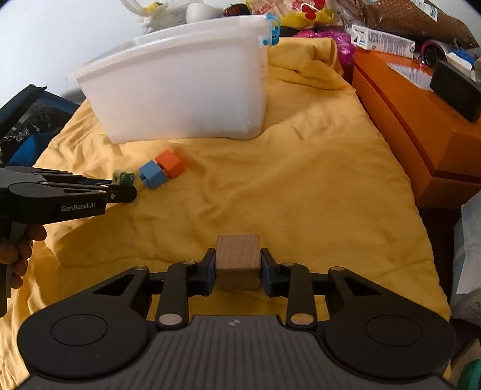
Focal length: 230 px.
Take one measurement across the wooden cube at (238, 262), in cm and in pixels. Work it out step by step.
Real span ~ 3.6 cm
Edges: (238, 234), (238, 290)
Apparent span = 290 - 234 = 56 px
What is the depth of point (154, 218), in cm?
20.9
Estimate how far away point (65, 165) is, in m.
0.292
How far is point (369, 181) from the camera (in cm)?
20.0
